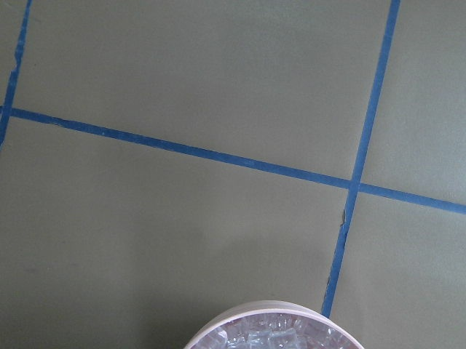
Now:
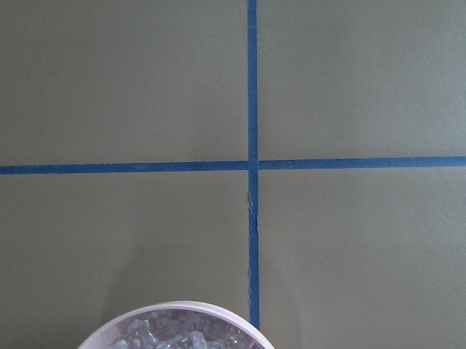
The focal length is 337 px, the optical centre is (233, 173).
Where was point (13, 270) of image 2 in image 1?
[103, 232]
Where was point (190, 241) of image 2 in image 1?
[280, 242]
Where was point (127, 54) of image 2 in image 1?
[256, 48]
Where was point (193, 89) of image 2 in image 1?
[314, 100]
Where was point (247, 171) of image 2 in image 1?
[347, 190]
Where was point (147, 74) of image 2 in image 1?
[272, 73]
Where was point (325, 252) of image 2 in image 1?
[399, 277]
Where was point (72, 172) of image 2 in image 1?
[179, 152]
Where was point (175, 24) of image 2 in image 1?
[310, 30]
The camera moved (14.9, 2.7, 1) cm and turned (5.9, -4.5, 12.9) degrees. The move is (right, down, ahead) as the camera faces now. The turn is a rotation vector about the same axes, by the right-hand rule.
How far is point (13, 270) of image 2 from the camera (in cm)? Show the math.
In image 1: (103, 232)
Lens distortion: small
Corrected for the turn = (103, 232) rotated by (-5.9, 4.5, -12.9) degrees = (149, 291)
Parallax in x = 149 - 13 = 136 px
Pixels from centre = 149 - 233 = -84 px
Depth = (focal length * move right - pixels from centre * move ahead) / parallax = (337 * 14.9 - (-84) * 1) / 136 = (5021.3 - (-84)) / 136 = 5105.3 / 136 = 37.5 cm
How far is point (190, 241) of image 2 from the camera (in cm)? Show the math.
In image 1: (280, 242)
Lens distortion: small
Corrected for the turn = (280, 242) rotated by (-5.9, 4.5, -12.9) degrees = (328, 264)
Parallax in x = 328 - 190 = 138 px
Pixels from centre = 328 - 233 = 95 px
Depth = (focal length * move right - pixels from centre * move ahead) / parallax = (337 * 14.9 - 95 * 1) / 138 = (5021.3 - 95) / 138 = 4926.3 / 138 = 35.7 cm
